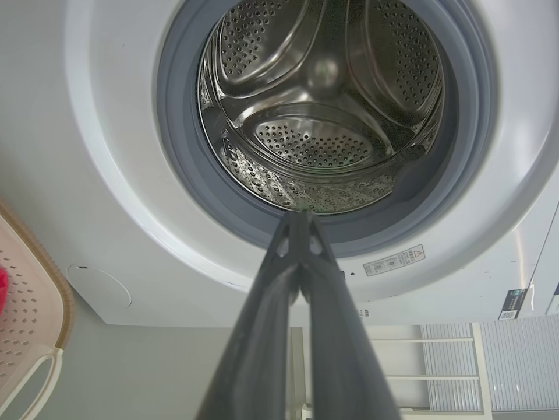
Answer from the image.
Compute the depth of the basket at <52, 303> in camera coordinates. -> 383 mm
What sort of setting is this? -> It looks like an indoor laundry area.
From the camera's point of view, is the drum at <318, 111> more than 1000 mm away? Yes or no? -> No
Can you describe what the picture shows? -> A dark gripper points at the open, empty metal drum of a white front-loading washing machine, with part of a perforated basket at the left and a white barred frame at the lower right.
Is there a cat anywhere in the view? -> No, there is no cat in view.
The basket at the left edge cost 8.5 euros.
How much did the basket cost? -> The basket cost 8.5 euros.
